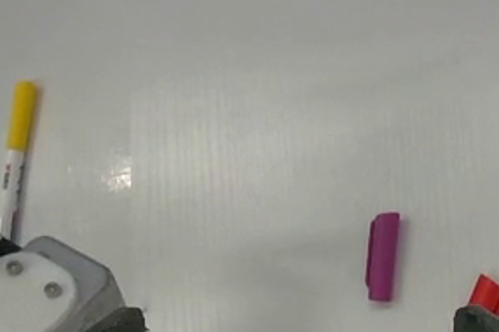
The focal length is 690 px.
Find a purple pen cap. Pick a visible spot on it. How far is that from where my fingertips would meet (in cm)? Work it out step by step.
Where the fingertips would meet: pixel (297, 321), depth ≈ 15.0 cm
Purple pen cap: pixel (386, 226), depth ≈ 32.1 cm
Forward = object depth - fingertip depth = 32.1 - 15.0 = 17.1 cm
Right of the fingertips ≈ 4.0 cm
Down from the fingertips ≈ -2.6 cm
Total distance = √(forward² + right² + down²) = √(17.1² + 4.0² + (-2.6)²) = 17.8 cm
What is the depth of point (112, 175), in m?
0.387
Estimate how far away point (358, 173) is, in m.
0.338
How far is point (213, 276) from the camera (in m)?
0.358
